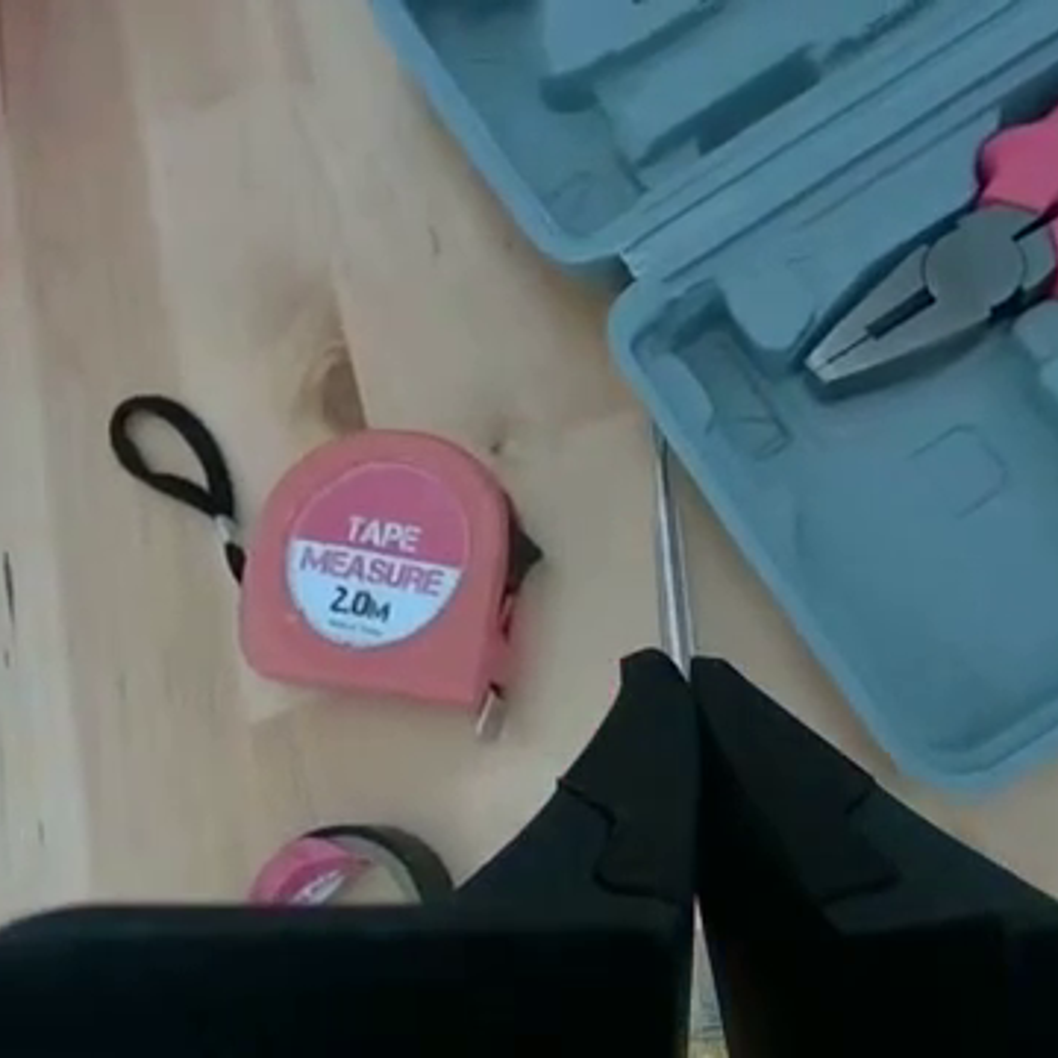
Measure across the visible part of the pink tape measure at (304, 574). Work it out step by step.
Physical size ≈ 5.4 cm
Edges: (278, 680), (340, 438)
Size in the image = √((340 - 278)² + (680 - 438)²) = 250 px
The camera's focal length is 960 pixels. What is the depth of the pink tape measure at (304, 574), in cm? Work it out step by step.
Depth = focal length · physical size / size in the image = 960 · 5.4 / 250 = 20.7 cm
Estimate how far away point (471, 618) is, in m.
0.194
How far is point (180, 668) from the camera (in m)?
0.225
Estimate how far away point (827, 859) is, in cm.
6.3
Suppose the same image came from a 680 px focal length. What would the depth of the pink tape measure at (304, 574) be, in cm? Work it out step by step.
Depth = focal length · physical size / size in the image = 680 · 5.4 / 250 = 14.7 cm
